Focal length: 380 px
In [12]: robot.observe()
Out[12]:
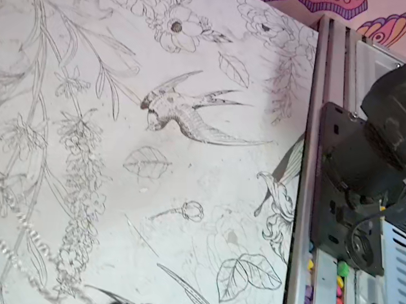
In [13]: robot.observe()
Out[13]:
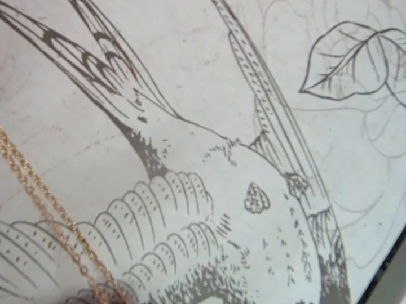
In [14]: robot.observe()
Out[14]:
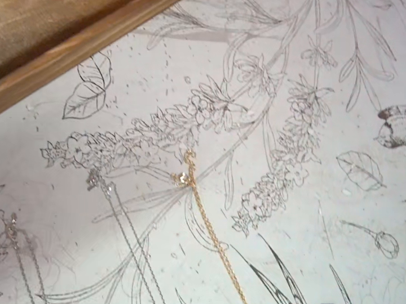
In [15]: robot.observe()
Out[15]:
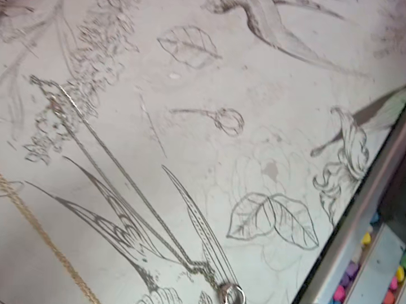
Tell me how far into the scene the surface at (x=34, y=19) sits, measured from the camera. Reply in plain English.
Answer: The surface at (x=34, y=19) is at a depth of 23.4 centimetres.
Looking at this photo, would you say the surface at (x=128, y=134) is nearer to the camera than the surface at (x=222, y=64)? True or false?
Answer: True
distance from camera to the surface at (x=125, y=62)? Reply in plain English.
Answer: Relative to the camera, the surface at (x=125, y=62) sits at a depth of 25.4 centimetres.
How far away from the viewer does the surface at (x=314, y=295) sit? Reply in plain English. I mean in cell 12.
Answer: Looking through the camera, the surface at (x=314, y=295) is about 37.5 centimetres away.
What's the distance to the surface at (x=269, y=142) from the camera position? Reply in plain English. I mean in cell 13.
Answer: The distance between the lens and the surface at (x=269, y=142) is 12.7 centimetres.
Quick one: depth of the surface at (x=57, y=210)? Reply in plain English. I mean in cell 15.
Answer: The range from the camera to the surface at (x=57, y=210) is 21.1 centimetres.
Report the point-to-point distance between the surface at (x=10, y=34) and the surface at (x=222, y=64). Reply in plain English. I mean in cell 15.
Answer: The direct distance between the surface at (x=10, y=34) and the surface at (x=222, y=64) works out to 15.2 centimetres.
